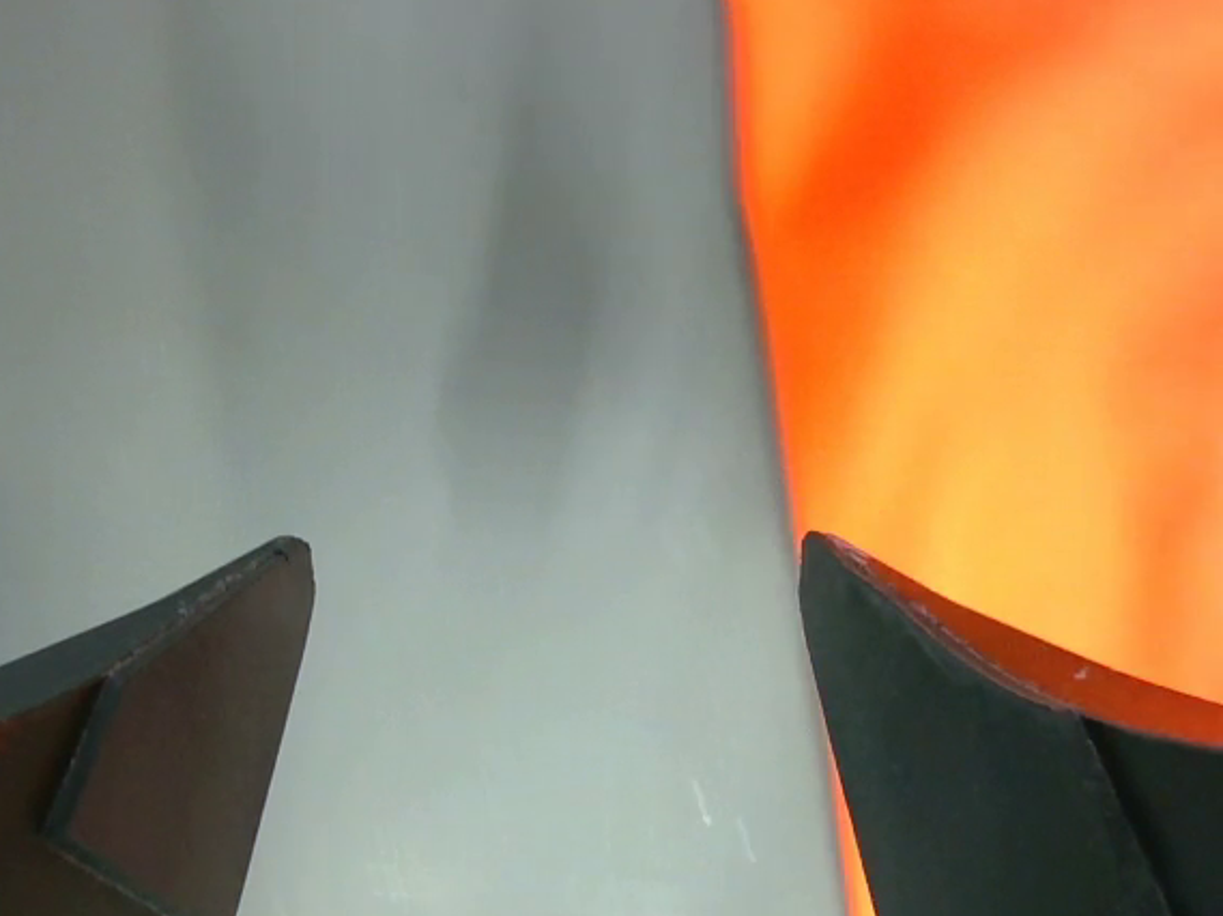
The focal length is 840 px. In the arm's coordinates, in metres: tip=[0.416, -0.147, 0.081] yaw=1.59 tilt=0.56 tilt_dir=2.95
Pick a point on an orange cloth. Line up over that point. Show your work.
Orange cloth: pixel (981, 110)
Going straight down, the gripper lands at: (522, 446)
Offset right in the image ~ 0.094 m
Offset up in the image ~ 0.076 m
Image right, in the arm's axes = (cos(yaw), sin(yaw)) = (cos(1.59), sin(1.59)) = (-0.019, 1.000)
Image up, in the arm's axes = (-sin(yaw), cos(yaw)) = (-1.000, -0.019)
Move = offset right * image right + offset up * image up = 0.094 * (-0.019, 1.000) + 0.076 * (-1.000, -0.019) = (-0.078, 0.093) m
Goal = tip + move = (0.416, -0.147) + (-0.078, 0.093) = (0.338, -0.054) m
Distance to move = sqrt((-0.078)**2 + 0.093**2) = 0.121 m
Lined up to begin with (within 0.02 m)? 0.121 >= 0.02, so no
